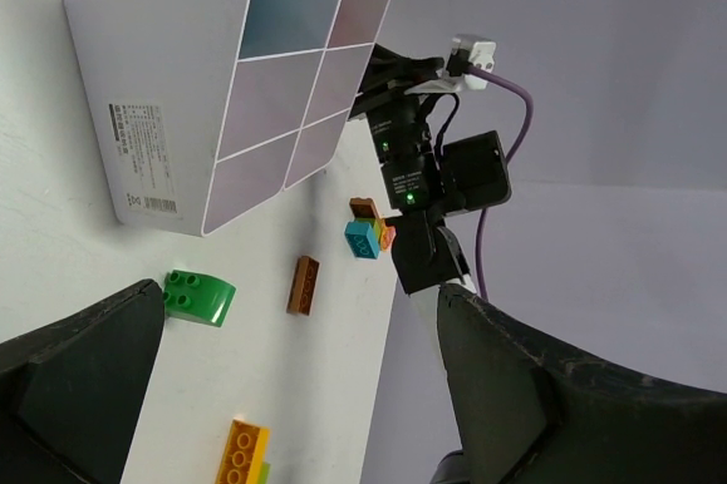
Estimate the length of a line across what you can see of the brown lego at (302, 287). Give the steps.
Actual size ≈ 6.2 cm
Opposite edges: (298, 312), (309, 257)
Size in the image = √((309 - 298)² + (312 - 257)²) = 56 px
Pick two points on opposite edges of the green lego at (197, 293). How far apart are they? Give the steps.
Actual size ≈ 3.3 cm
Opposite edges: (192, 320), (202, 274)
Size in the image = √((202 - 192)² + (320 - 274)²) = 47 px
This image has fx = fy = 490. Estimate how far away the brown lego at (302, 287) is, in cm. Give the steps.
Distance from the camera = focal length · actual size / size in the image = 490 · 6.2 / 56 = 54.2 cm
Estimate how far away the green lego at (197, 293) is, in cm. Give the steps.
Distance from the camera = focal length · actual size / size in the image = 490 · 3.3 / 47 = 34.4 cm
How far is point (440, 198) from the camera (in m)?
0.49
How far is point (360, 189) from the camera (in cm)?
71.1
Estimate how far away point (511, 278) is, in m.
0.91
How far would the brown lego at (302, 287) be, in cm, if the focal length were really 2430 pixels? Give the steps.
Distance from the camera = focal length · actual size / size in the image = 2430 · 6.2 / 56 = 269.0 cm
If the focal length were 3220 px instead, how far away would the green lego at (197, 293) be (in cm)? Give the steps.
Distance from the camera = focal length · actual size / size in the image = 3220 · 3.3 / 47 = 226.1 cm
